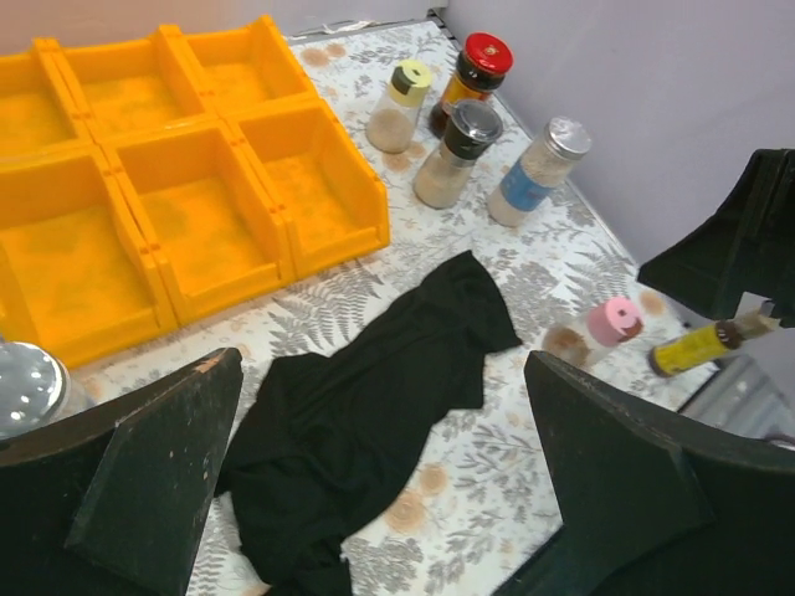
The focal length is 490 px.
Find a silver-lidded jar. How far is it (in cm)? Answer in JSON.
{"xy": [40, 394], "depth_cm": 28.4}
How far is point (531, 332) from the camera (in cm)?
59.9
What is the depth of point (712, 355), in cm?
56.5
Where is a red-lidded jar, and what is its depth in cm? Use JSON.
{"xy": [485, 62], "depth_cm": 58.7}
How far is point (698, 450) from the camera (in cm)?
7.3
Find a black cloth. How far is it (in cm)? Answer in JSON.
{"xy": [324, 452], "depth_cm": 43.5}
